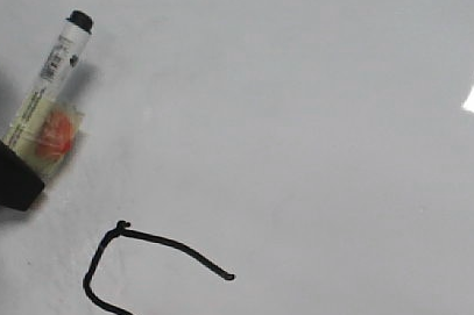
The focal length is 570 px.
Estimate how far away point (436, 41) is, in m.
0.285
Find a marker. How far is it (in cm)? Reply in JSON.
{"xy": [63, 57], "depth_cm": 32.4}
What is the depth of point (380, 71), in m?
0.292
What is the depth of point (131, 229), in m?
0.322
